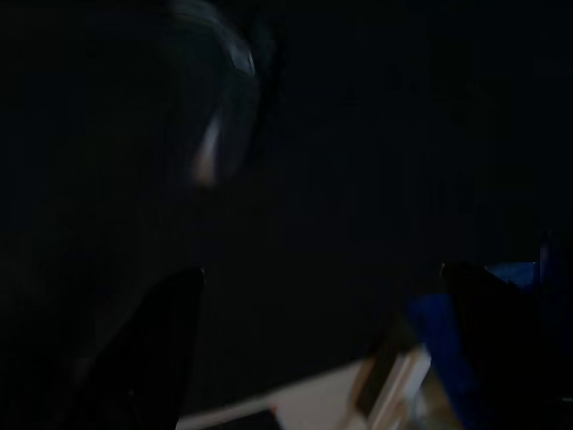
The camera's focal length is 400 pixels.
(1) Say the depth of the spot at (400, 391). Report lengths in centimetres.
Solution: Estimated at 42.3 cm.
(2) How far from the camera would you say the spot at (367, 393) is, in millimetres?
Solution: It's 449 mm away.
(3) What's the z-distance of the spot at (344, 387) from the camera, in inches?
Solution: 18.0 in or so.
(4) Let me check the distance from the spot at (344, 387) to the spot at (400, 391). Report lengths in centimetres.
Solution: Roughly 6.5 cm in a straight line.
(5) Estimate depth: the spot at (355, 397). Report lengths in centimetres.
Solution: It's about 45.9 cm away.
